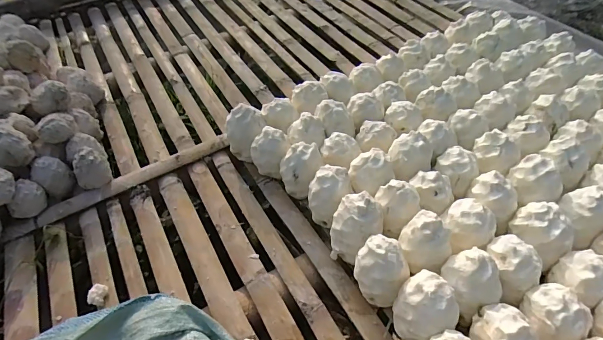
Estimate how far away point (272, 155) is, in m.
0.716
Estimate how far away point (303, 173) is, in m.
0.685
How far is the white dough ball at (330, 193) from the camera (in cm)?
67.1
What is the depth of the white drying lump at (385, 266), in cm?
56.0
